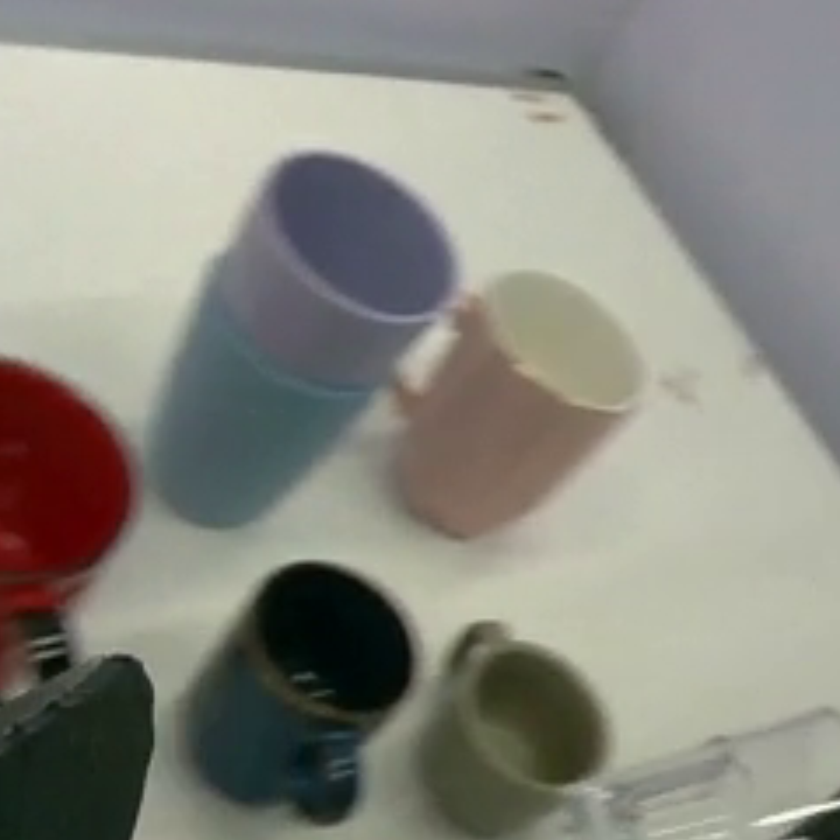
Is the beige mug seen at (547,712) the wrong answer to 'which is more to the right in this image, the beige mug seen at (547,712) or the dark blue cup seen at (299,635)?'
1: no 2: yes
Answer: 1
Would nudging the camera leftward bring the beige mug seen at (547,712) closer to the middle of the view?
1: no 2: yes
Answer: 1
